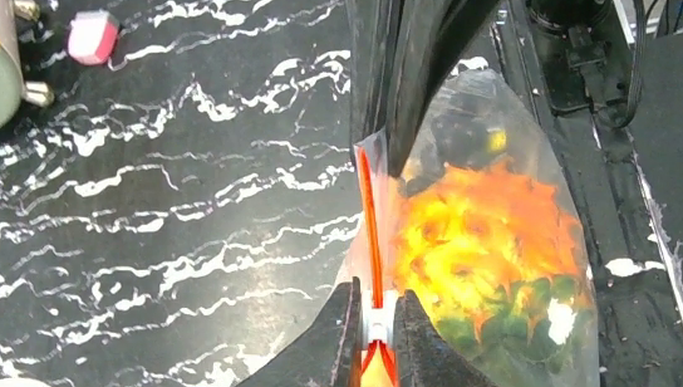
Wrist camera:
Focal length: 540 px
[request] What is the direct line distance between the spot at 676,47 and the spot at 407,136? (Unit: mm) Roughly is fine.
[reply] Approximately 381 mm.
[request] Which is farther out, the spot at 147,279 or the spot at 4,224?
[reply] The spot at 4,224.
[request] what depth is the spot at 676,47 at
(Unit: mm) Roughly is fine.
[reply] Approximately 415 mm.
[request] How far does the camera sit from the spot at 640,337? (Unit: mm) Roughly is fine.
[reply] Approximately 354 mm.
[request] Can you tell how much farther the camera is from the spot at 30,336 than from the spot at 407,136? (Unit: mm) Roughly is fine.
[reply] Approximately 374 mm.
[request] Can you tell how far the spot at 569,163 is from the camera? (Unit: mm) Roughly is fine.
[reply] Approximately 412 mm.
